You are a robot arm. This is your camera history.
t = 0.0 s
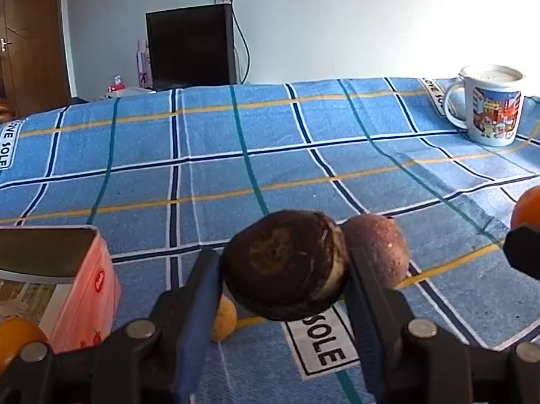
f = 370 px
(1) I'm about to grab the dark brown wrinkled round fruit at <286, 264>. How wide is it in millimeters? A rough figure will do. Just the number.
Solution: 39
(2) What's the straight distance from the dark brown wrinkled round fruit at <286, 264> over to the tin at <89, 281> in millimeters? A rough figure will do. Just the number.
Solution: 127
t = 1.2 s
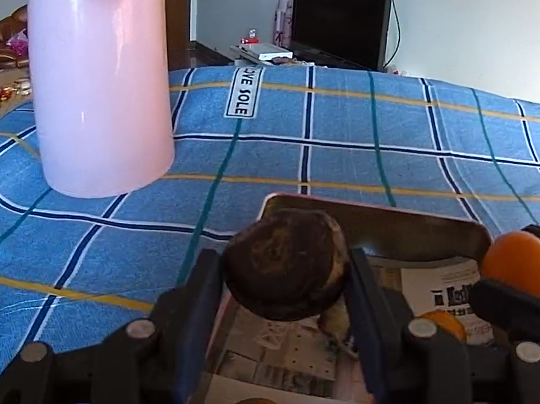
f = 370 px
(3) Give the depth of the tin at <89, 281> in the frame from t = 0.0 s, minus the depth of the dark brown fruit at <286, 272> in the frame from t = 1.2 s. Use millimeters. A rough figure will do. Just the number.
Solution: 67
